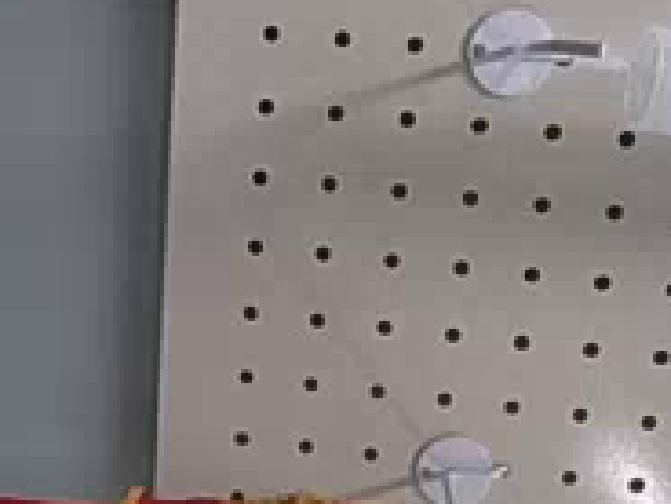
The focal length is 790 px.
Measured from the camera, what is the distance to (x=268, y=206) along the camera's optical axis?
33.6 centimetres

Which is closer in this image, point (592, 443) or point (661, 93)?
point (661, 93)

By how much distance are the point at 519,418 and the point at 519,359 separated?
26mm

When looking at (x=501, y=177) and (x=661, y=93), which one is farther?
(x=501, y=177)

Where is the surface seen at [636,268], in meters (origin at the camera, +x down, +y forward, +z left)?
(0.007, 0.328, -0.123)

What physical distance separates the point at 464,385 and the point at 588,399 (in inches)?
2.07

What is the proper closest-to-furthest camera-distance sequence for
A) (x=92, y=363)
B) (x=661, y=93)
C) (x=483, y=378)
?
(x=661, y=93)
(x=483, y=378)
(x=92, y=363)

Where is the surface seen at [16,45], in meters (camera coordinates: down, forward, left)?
(-0.094, 0.358, 0.145)

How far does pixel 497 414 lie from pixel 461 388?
0.019 meters

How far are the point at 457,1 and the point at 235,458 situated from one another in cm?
21.6

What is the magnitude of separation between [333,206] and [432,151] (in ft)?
0.151

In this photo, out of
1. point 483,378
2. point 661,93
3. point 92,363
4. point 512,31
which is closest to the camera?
point 661,93

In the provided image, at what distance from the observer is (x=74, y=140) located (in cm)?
36.3

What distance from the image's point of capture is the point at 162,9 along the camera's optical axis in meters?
0.350

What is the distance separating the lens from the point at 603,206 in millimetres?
326

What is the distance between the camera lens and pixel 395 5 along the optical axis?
12.61 inches

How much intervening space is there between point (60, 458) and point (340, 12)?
254mm

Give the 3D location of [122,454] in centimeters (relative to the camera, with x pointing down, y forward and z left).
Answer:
(10.1, 38.7, 10.6)

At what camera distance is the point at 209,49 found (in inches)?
12.92

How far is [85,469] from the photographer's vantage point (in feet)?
1.279

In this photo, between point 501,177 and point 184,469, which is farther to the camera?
point 184,469

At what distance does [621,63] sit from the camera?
315mm

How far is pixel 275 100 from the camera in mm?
329
